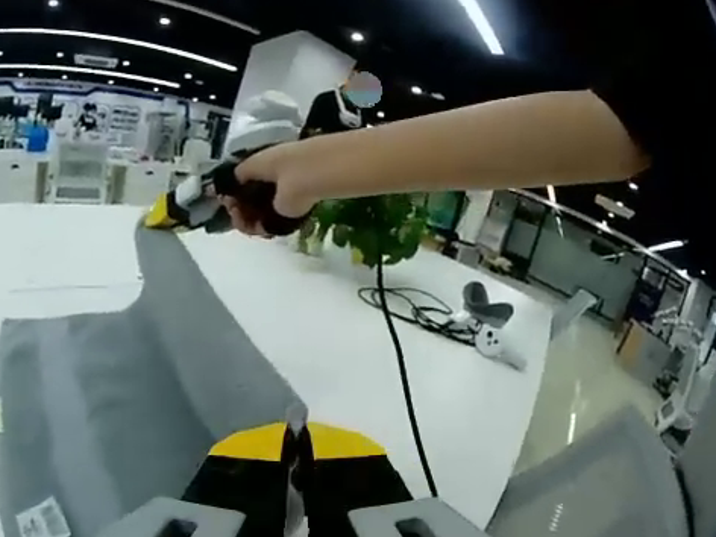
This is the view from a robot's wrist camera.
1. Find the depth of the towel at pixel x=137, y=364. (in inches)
approximately 10.9 inches
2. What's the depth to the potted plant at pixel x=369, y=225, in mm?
approximately 766 millimetres
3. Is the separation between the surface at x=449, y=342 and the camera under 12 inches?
no
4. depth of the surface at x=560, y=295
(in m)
approximately 5.473 metres
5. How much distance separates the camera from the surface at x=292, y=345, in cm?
approximately 44.6 centimetres
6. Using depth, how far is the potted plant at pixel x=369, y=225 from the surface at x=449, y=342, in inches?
approximately 12.9 inches
